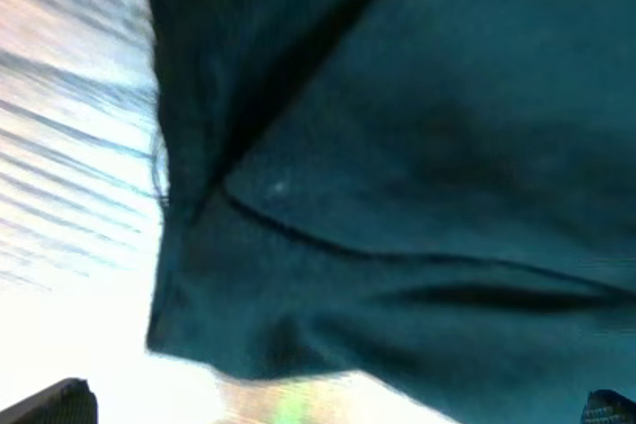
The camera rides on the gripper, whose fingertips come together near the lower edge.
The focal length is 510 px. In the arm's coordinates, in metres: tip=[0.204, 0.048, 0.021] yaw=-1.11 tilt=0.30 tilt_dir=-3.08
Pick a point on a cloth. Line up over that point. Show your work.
Cloth: at (502, 138)
Spot straight below the gripper: (356, 270)
Gap right in the picture ≈ 0.026 m
Gap up in the picture ≈ 0.039 m
Picture right, in the arm's axes = (cos(yaw), sin(yaw)) = (cos(-1.11), sin(-1.11)) = (0.445, -0.896)
Picture up, in the arm's axes = (-sin(yaw), cos(yaw)) = (0.896, 0.445)
Move = gap right · picture right + gap up · picture up = 0.026 · (0.445, -0.896) + 0.039 · (0.896, 0.445) = (0.047, -0.006) m
Goal = tip + move = (0.204, 0.048) + (0.047, -0.006) = (0.251, 0.042) m
Length of the move = √(0.047² + (-0.006)²) = 0.047 m
Already lined up (within 0.02 m)? 0.047 ≥ 0.02, so no
